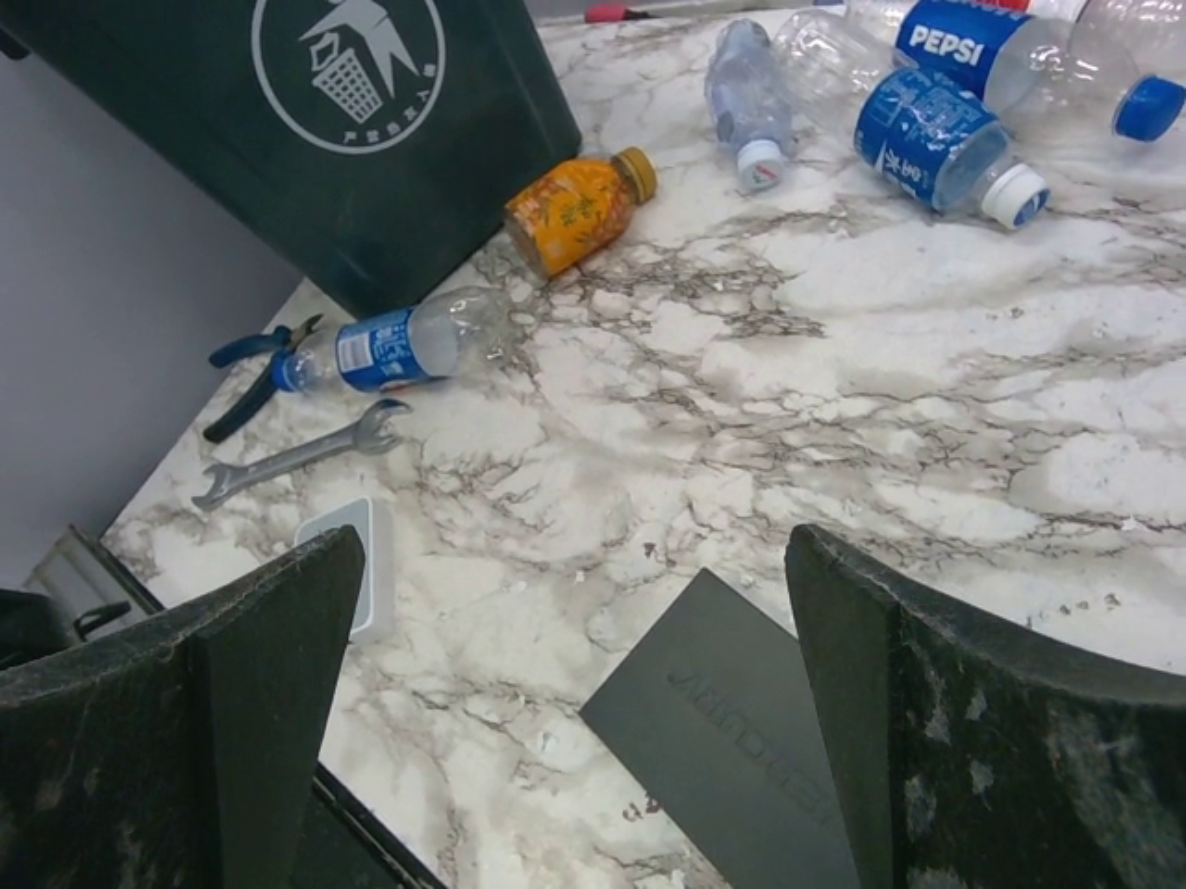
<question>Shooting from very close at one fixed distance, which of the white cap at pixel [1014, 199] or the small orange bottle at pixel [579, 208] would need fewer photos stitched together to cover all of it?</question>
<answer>the white cap</answer>
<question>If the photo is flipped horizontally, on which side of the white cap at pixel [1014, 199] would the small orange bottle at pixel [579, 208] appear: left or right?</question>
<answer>right</answer>
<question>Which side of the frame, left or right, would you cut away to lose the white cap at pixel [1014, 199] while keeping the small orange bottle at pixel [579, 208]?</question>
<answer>right</answer>
